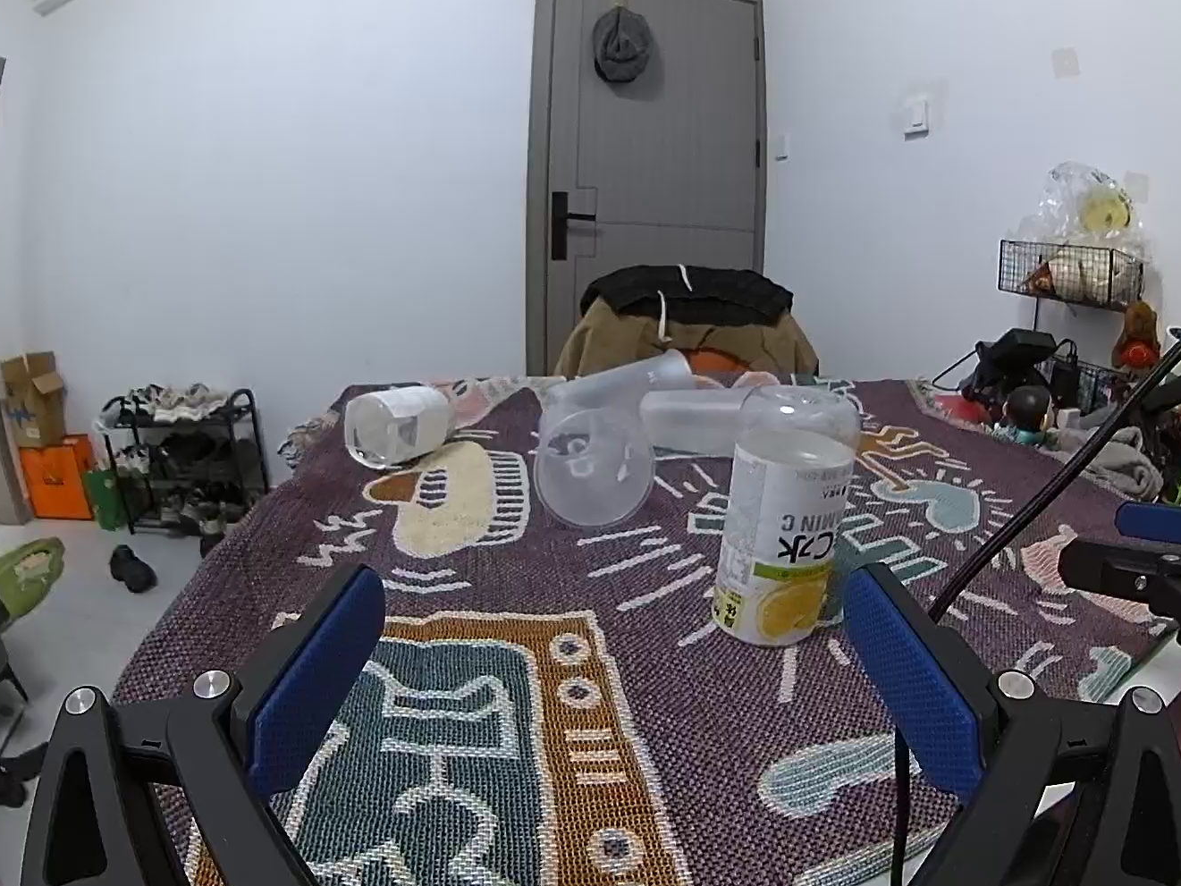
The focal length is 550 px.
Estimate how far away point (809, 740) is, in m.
0.201
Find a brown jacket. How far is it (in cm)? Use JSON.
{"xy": [603, 338], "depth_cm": 123.3}
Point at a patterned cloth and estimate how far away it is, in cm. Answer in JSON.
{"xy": [549, 758], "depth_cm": 19.5}
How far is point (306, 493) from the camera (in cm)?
36.0
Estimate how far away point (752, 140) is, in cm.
187.7
